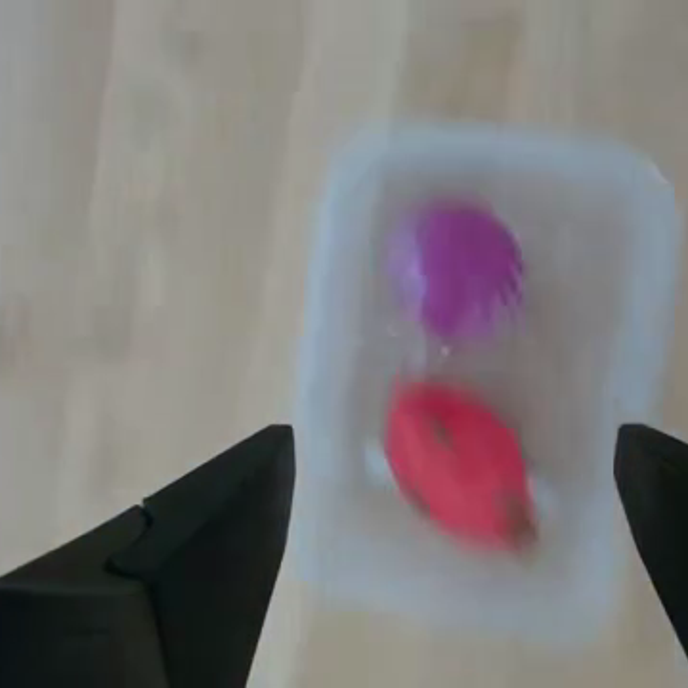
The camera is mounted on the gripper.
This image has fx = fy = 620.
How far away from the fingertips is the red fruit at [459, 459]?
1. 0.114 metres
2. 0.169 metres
1. 0.114 metres
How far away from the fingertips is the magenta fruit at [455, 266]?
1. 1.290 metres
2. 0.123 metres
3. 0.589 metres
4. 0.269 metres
2. 0.123 metres
